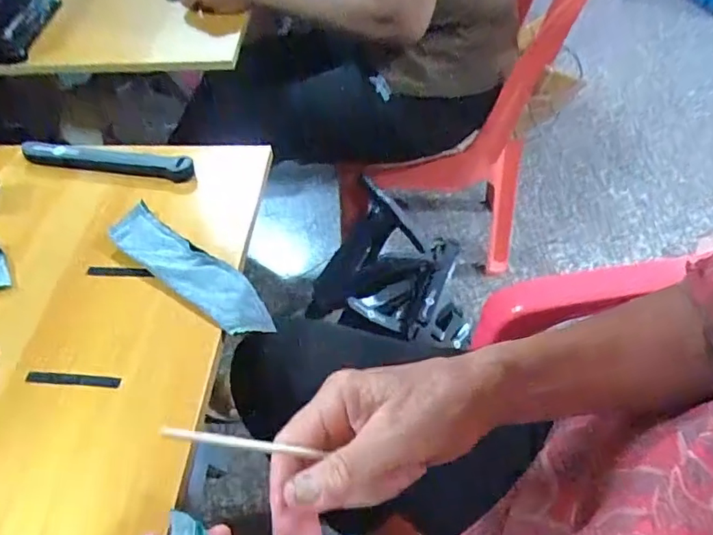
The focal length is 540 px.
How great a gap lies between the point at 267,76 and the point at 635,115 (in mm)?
1233

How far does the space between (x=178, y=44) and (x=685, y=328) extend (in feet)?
2.443

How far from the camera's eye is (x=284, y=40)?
814 millimetres

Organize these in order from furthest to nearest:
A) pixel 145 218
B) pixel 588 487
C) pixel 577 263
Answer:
pixel 577 263, pixel 145 218, pixel 588 487

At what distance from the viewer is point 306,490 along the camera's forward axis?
0.856 feet

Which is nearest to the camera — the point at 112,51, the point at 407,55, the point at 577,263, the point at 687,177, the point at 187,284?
the point at 187,284

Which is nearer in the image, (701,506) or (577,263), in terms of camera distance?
(701,506)

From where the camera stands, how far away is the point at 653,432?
37.2 centimetres

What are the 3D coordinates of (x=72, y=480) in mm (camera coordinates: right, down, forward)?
(-222, 167, 419)

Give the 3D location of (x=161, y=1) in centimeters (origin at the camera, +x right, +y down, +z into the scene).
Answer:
(-28.6, -39.0, 78.4)

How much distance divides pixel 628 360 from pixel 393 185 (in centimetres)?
64.8

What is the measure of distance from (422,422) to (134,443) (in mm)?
293

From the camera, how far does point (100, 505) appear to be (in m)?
0.424

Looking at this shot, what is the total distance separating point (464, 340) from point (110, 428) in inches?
23.61

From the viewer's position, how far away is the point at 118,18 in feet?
2.729

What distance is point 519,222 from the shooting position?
1255 mm

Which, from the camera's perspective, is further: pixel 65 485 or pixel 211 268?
pixel 211 268

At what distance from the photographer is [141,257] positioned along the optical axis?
0.489m

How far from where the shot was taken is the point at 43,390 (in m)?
0.416

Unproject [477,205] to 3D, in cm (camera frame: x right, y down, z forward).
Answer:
(29.5, -15.1, 130.9)

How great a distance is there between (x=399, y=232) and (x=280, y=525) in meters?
0.689

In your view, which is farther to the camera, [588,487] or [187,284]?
[187,284]

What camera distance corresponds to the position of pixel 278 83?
88.9 cm
